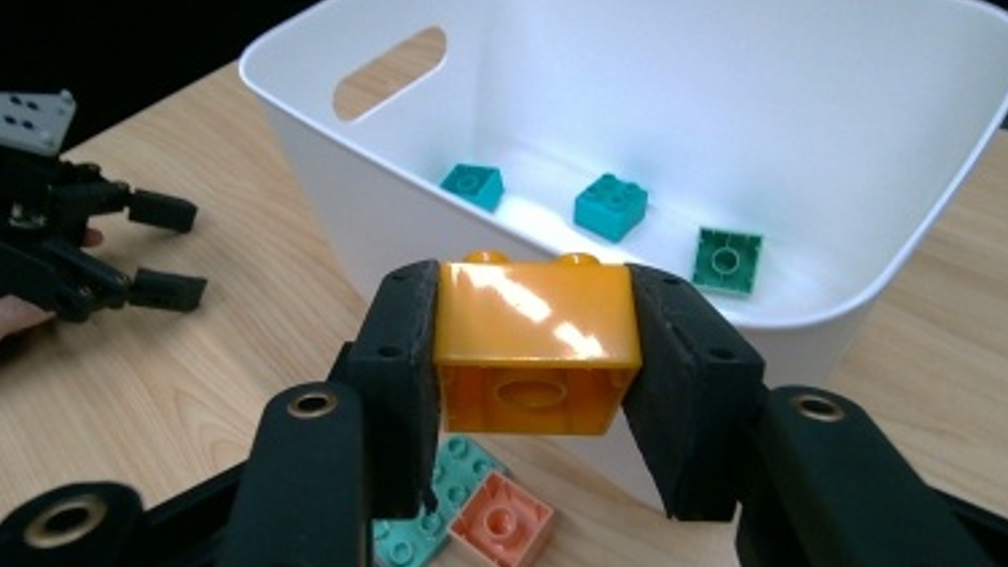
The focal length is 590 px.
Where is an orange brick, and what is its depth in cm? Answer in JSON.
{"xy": [536, 347], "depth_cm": 9.3}
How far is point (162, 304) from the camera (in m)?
0.345
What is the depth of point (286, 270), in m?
0.378
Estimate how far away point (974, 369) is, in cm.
27.1
